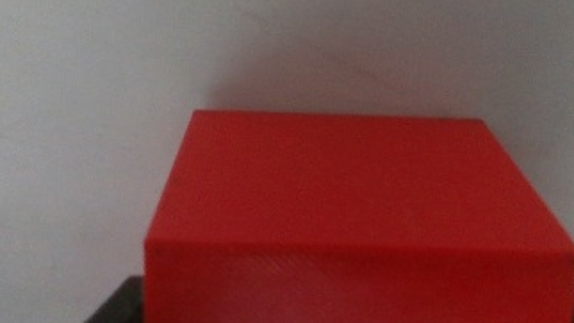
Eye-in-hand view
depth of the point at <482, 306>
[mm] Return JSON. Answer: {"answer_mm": 90}
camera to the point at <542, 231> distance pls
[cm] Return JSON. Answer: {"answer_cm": 10}
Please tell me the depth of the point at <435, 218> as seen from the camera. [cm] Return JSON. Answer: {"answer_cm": 10}
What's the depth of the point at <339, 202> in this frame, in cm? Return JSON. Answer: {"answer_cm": 10}
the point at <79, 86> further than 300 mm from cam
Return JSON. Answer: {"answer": false}
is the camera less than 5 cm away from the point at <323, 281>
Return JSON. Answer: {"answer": false}
